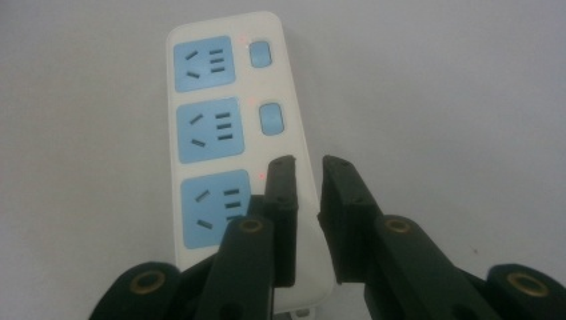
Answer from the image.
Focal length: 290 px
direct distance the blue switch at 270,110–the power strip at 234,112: 0.8in
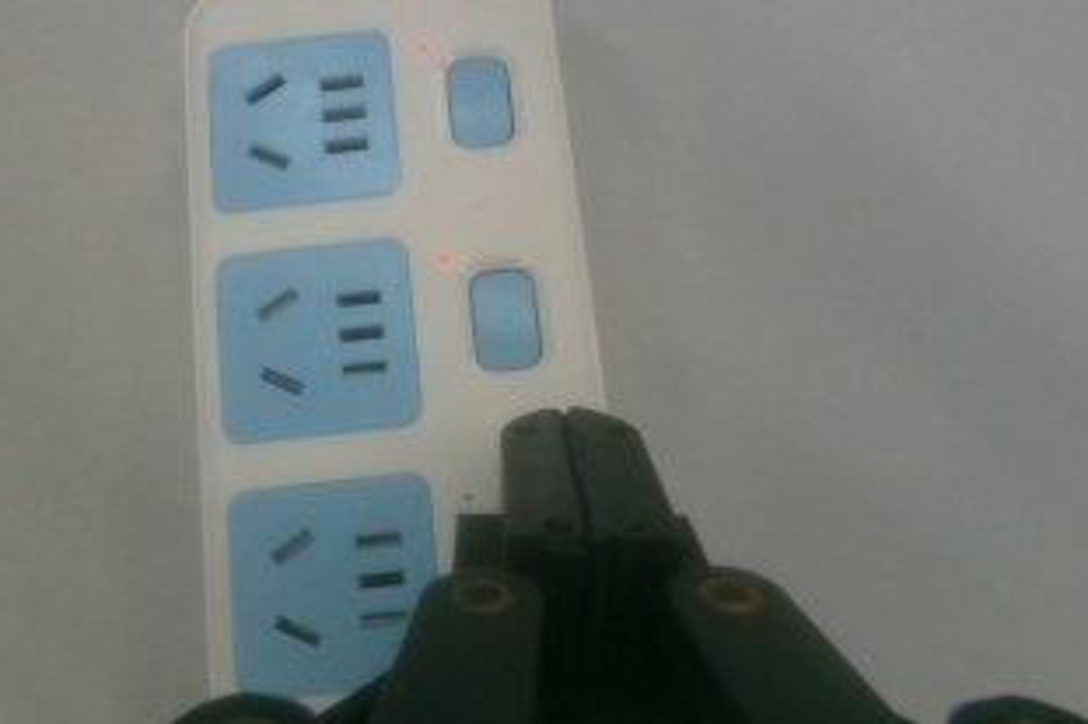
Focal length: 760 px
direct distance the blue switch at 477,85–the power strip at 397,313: 1.8in
